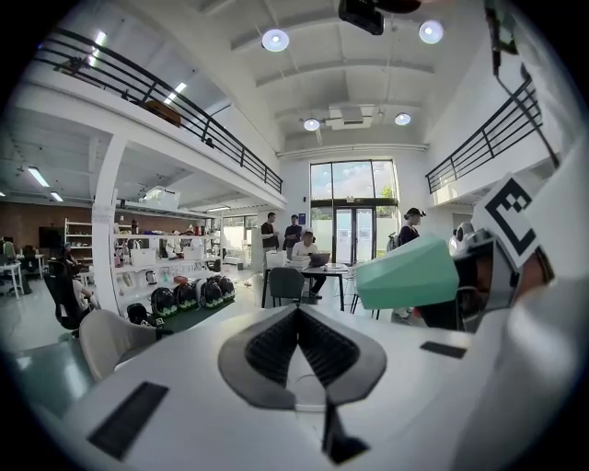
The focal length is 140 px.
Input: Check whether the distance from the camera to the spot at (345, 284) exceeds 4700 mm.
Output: No.
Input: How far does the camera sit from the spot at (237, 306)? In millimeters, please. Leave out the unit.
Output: 729
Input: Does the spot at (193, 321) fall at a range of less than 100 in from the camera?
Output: Yes.
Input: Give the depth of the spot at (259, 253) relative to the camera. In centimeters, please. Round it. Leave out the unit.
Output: 528
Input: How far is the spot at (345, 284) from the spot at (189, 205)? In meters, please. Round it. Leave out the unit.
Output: 6.26
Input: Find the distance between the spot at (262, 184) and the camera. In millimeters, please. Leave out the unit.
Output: 3922
